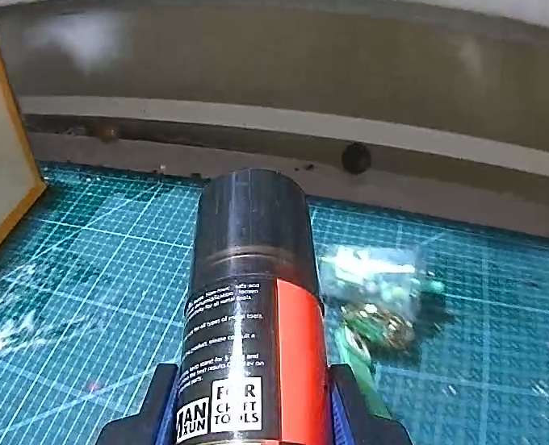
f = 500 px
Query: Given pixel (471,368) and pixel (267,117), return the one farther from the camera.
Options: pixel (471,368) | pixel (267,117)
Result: pixel (267,117)
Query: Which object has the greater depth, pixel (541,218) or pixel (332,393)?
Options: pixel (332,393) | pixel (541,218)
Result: pixel (541,218)
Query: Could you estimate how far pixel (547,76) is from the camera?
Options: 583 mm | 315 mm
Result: 315 mm
